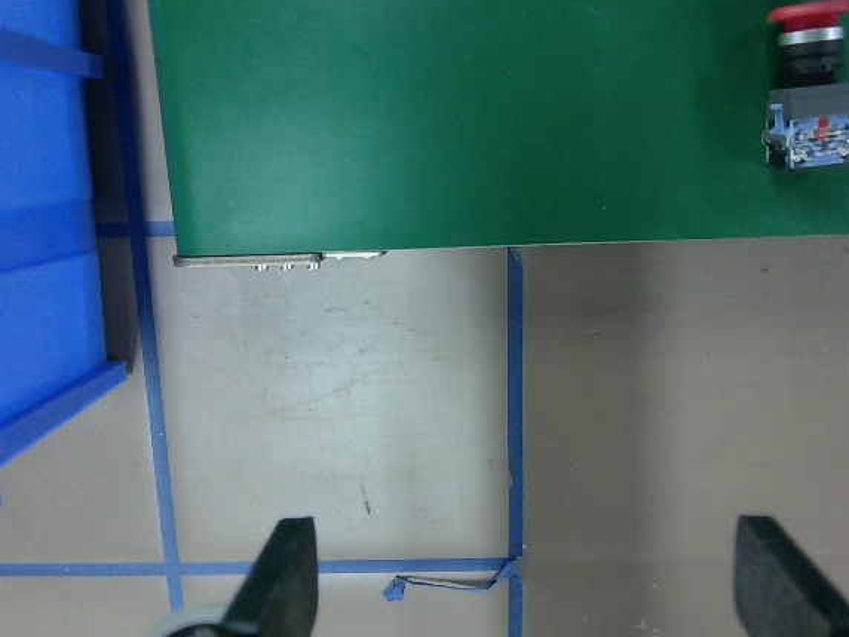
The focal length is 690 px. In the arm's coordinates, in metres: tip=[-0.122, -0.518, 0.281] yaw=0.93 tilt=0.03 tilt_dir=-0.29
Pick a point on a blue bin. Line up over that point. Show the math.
Blue bin: at (54, 368)
Spot straight below the gripper: (496, 309)
Error right in the image ≈ -0.251 m
Error up in the image ≈ -0.016 m
Image right, in the arm's axes = (cos(yaw), sin(yaw)) = (cos(0.93), sin(0.93)) = (0.598, 0.802)
Image up, in the arm's axes = (-sin(yaw), cos(yaw)) = (-0.802, 0.598)
Move = error right × image right + error up × image up = -0.251 × (0.598, 0.802) + (-0.016) × (-0.802, 0.598) = (-0.137, -0.211) m
New position = tip + move = (-0.122, -0.518) + (-0.137, -0.211) = (-0.259, -0.729) m
Distance to move = √((-0.137)² + (-0.211)²) = 0.252 m
Already lined up (within 0.02 m)? 0.252 ≥ 0.02, so no
